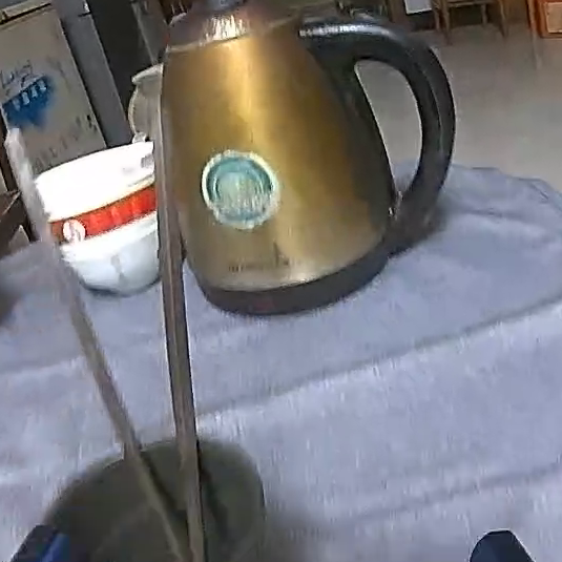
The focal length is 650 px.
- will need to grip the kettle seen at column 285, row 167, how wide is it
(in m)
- 0.203 m
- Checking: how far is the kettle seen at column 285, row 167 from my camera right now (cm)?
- 40.1 cm
